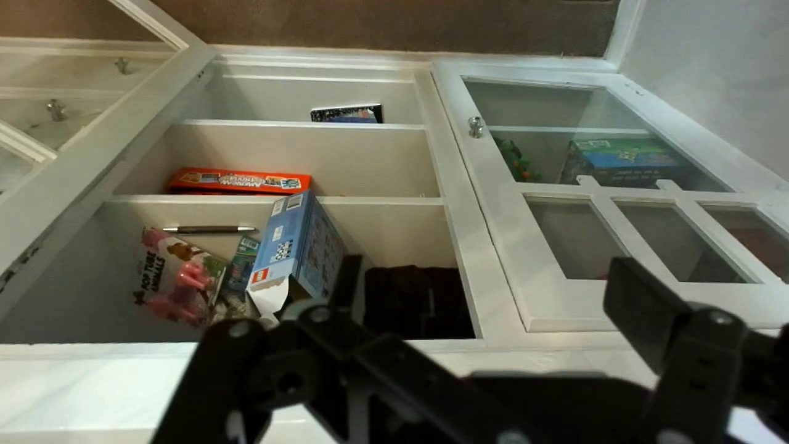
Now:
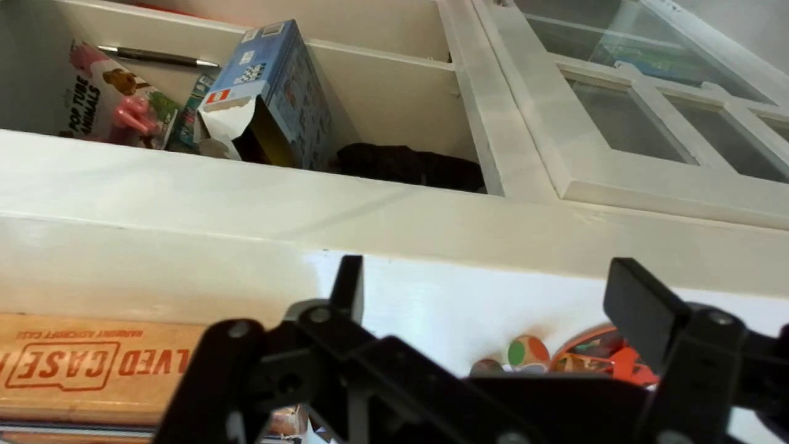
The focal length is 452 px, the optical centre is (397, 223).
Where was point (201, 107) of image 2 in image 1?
[249, 287]
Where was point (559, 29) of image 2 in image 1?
[534, 135]
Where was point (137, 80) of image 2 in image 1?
[193, 249]
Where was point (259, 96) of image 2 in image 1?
[290, 275]
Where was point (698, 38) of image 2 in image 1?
[659, 123]
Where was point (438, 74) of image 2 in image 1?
[430, 209]
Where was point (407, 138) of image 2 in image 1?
[413, 258]
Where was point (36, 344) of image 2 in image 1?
out of view
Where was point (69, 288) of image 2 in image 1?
out of view
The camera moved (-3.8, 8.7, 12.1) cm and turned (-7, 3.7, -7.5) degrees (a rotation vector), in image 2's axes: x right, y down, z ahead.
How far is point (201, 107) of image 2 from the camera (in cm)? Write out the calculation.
Same point in image 1: (249, 287)
Lens distortion: small
With the camera's turn undone = (249, 287) rotated by (7, -3.7, 7.5) degrees = (214, 210)
Parallax in y = 210 - 107 = 103 px
Pixels from centre = 210 - 223 = -13 px
Depth = (focal length * move down - pixels from centre * move ahead) / parallax = (452 * 8.7 - (-13) * 12.1) / 103 = (3932.4 - (-157.3)) / 103 = 4089.7 / 103 = 39.7 cm
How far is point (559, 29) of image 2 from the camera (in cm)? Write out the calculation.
Same point in image 1: (534, 135)
Lens distortion: small
With the camera's turn undone = (534, 135) rotated by (7, -3.7, 7.5) degrees = (520, 96)
Parallax in y = 96 - 29 = 67 px
Pixels from centre = 96 - 223 = -127 px
Depth = (focal length * move down - pixels from centre * move ahead) / parallax = (452 * 8.7 - (-127) * 12.1) / 67 = (3932.4 - (-1536.7)) / 67 = 5469.1 / 67 = 81.6 cm
